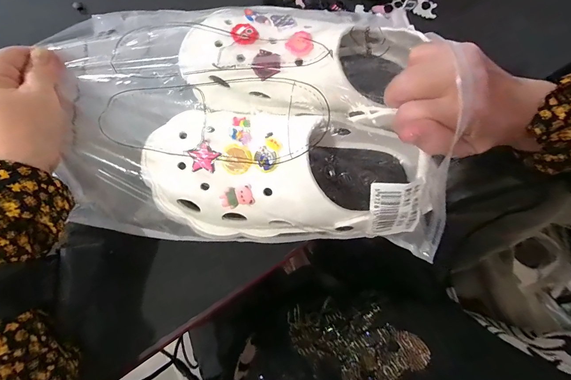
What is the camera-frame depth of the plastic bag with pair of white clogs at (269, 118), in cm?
26.7
